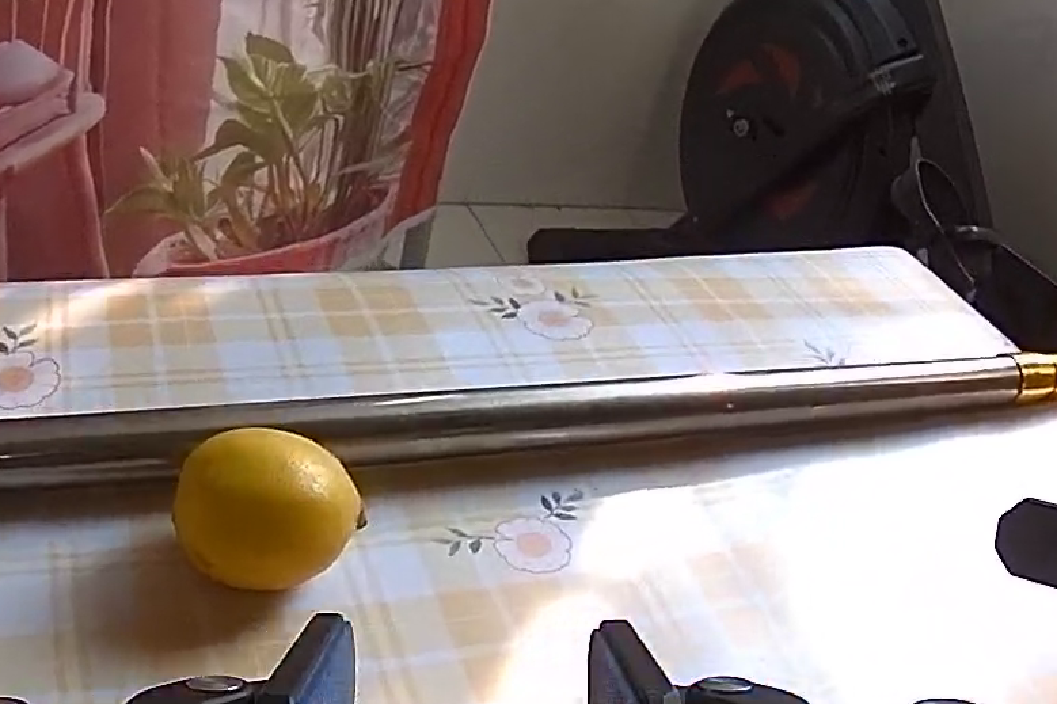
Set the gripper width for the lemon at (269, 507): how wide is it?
That'd be about 6.1 cm.

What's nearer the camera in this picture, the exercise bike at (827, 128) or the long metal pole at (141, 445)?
I'd say the long metal pole.

